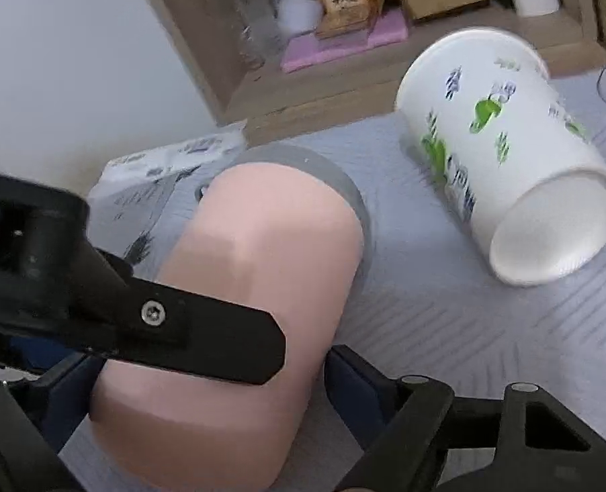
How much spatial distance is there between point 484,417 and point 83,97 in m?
1.137

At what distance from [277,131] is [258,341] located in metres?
0.517

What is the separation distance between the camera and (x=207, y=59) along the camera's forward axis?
610 mm

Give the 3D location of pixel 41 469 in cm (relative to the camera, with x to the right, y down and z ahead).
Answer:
(-3.5, 3.2, 5.8)

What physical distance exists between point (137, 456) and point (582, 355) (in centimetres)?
13.8

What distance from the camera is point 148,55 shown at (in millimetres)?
947

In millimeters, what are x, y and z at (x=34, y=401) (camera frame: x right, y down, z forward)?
(-55, 33, 91)

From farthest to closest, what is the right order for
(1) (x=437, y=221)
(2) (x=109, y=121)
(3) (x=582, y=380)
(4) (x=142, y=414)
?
1. (2) (x=109, y=121)
2. (1) (x=437, y=221)
3. (3) (x=582, y=380)
4. (4) (x=142, y=414)

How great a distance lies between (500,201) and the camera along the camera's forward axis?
5.82 inches

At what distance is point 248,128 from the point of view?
617 mm

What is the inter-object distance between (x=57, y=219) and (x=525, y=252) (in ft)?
0.482

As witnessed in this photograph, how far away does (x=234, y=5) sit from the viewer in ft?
2.191

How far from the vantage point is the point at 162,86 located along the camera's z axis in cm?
99.6

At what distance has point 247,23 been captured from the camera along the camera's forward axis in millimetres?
683

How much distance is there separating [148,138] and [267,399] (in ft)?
3.493

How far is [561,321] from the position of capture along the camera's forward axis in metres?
0.155

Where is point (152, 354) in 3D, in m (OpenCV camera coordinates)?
(-0.031, 0.023, 0.099)

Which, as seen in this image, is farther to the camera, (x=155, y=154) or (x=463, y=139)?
(x=155, y=154)

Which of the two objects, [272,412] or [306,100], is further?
[306,100]

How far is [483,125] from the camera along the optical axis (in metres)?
0.159

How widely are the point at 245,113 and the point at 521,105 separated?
500mm

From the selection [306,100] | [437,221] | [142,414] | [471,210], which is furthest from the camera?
[306,100]
